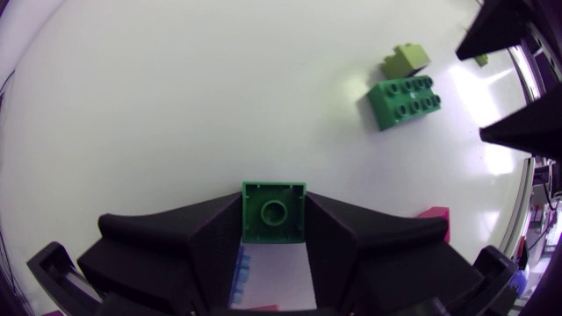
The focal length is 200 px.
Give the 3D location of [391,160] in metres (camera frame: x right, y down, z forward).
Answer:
(0.087, 0.013, 0.126)

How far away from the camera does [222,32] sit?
0.14 metres

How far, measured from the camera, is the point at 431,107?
4.48 inches

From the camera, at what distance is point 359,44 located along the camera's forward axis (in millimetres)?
144

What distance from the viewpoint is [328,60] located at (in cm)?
13.8

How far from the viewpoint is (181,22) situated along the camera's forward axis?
138 mm

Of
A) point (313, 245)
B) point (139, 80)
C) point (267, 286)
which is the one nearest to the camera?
point (313, 245)

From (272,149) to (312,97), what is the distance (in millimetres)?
44

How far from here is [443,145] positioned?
0.435 feet

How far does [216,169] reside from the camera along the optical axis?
4.65 inches

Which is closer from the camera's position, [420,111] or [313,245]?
[313,245]

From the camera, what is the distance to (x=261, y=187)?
0.336ft

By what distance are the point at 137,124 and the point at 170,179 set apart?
0.160 feet

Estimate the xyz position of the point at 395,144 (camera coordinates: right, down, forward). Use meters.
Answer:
(0.093, 0.001, 0.129)

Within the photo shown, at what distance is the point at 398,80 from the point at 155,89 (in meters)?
0.18

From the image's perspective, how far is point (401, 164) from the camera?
4.97 inches

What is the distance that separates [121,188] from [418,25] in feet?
1.11

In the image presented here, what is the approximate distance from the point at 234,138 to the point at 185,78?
58 mm

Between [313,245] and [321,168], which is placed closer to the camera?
[313,245]

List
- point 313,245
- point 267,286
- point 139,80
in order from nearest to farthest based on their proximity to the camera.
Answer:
point 313,245 < point 267,286 < point 139,80

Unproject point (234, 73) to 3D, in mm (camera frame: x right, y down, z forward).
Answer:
(-25, -48, 131)

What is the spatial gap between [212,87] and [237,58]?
0.093 feet
